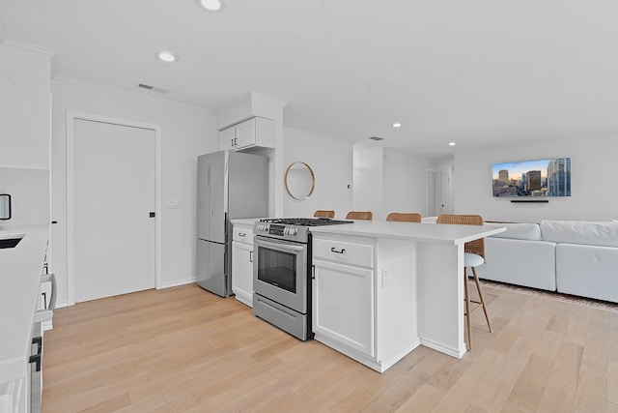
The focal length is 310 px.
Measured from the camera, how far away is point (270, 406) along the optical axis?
1.63 m

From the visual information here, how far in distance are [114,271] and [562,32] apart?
15.2ft

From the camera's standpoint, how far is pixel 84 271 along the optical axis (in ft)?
10.6

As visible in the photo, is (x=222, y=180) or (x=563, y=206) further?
(x=563, y=206)

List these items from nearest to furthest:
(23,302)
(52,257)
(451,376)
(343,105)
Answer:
(23,302) < (451,376) < (52,257) < (343,105)

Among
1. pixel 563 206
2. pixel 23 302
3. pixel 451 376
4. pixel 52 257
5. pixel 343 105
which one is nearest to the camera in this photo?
pixel 23 302

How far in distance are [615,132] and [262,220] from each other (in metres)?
6.44

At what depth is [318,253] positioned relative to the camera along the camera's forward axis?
7.52 feet

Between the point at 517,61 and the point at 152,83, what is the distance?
11.4 ft

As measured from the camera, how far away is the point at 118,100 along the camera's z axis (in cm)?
337

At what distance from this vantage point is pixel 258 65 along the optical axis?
275 centimetres

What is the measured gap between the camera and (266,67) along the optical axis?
2793mm

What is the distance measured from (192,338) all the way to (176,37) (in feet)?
7.58

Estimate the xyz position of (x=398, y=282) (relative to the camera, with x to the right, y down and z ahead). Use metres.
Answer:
(0.60, 0.52, 2.07)

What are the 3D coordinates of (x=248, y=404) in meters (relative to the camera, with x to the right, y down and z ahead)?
(-0.32, 1.06, 1.64)

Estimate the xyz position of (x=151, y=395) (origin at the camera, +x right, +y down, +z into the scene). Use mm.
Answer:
(-890, 1061, 1727)

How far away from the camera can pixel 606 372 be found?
1.89 m

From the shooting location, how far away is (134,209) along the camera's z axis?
3525 millimetres

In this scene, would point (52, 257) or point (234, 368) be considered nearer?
point (234, 368)

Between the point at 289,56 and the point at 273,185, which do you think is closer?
the point at 289,56

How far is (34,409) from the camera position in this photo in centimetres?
101

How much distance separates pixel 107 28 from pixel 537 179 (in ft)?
24.3

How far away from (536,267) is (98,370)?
4213mm
